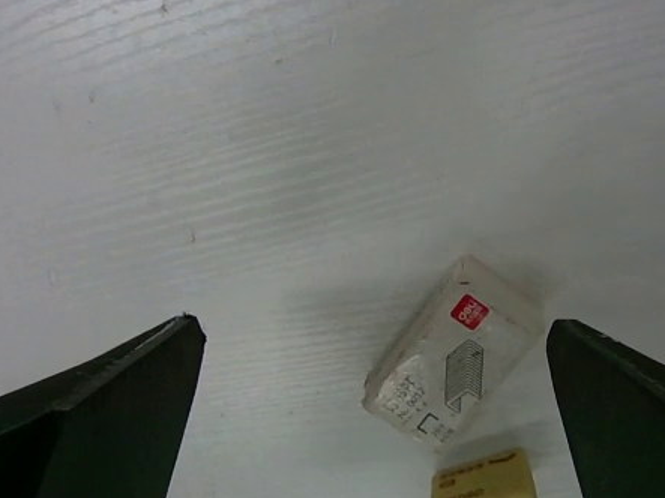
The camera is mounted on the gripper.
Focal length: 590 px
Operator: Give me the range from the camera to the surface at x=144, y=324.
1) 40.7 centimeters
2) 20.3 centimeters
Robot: 2)
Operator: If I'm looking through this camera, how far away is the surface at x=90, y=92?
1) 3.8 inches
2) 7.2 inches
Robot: 2)
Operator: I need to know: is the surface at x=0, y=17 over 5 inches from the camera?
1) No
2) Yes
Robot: 2)
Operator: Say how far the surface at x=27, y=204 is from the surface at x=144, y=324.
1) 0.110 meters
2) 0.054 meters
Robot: 2)
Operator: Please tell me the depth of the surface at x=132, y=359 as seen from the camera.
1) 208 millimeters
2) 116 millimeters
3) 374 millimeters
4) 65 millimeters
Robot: 2)
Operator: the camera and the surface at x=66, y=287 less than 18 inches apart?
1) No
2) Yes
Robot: 2)
